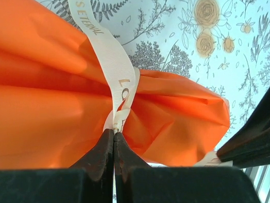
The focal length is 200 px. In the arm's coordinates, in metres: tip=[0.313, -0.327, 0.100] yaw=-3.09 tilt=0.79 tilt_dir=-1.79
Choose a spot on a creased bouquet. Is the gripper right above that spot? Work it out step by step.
Creased bouquet: pixel (27, 99)
Spot straight below the gripper: (101, 123)
Offset right in the picture ~ -0.065 m
Offset up in the picture ~ 0.025 m
Picture right, in the arm's axes = (cos(yaw), sin(yaw)) = (cos(-3.09), sin(-3.09)) = (-0.999, -0.052)
Picture up, in the arm's axes = (-sin(yaw), cos(yaw)) = (0.052, -0.999)
Move = offset right * picture right + offset up * picture up = -0.065 * (-0.999, -0.052) + 0.025 * (0.052, -0.999) = (0.066, -0.022) m
Target = tip + move = (0.313, -0.327) + (0.066, -0.022) = (0.379, -0.349) m
Distance to move = sqrt(0.066**2 + (-0.022)**2) = 0.070 m
Lined up (within 0.02 m)? 0.070 >= 0.02, so no
